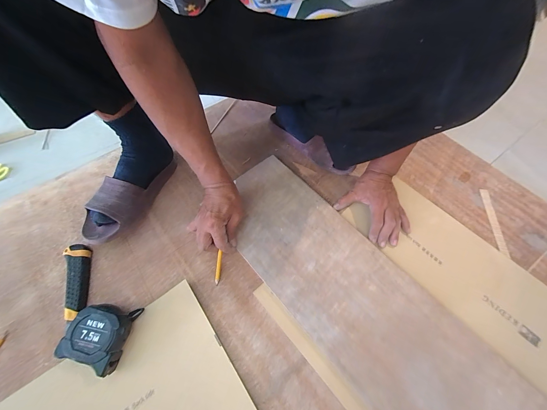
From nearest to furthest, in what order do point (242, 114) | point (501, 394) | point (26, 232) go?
point (501, 394) → point (26, 232) → point (242, 114)

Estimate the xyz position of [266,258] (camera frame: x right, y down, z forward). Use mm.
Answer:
(-13, 98, 432)

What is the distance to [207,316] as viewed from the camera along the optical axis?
1.285 ft

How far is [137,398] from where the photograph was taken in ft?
1.110

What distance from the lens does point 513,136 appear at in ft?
1.980

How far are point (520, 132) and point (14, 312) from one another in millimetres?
1150

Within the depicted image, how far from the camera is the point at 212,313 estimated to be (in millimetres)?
395

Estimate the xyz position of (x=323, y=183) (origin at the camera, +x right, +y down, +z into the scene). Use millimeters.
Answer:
(111, -48, 527)

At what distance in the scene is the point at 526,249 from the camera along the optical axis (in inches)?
17.99

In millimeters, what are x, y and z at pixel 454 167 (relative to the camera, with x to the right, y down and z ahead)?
(428, -88, 554)

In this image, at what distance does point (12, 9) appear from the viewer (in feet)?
0.738

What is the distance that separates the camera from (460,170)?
550mm

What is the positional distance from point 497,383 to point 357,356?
0.203 metres

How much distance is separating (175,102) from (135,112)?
150 millimetres

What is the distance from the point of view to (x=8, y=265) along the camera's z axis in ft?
1.411

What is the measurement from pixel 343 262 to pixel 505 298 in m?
0.284

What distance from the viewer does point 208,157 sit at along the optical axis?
14.85 inches

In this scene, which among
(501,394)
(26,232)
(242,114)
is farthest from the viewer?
(242,114)

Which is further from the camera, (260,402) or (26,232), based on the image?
(26,232)

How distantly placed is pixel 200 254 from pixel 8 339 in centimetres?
31.4

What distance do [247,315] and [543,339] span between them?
479 millimetres

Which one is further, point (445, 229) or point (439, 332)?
point (445, 229)

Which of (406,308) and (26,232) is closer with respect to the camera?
(406,308)
